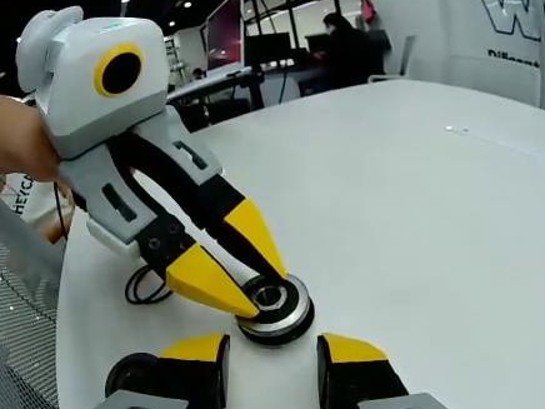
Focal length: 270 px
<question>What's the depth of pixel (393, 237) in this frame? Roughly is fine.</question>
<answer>7 in, roughly.</answer>
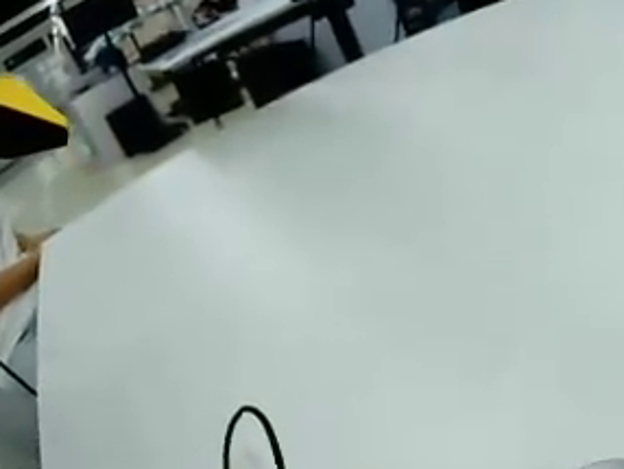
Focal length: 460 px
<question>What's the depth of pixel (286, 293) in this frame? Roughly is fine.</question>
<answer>9 in, roughly.</answer>
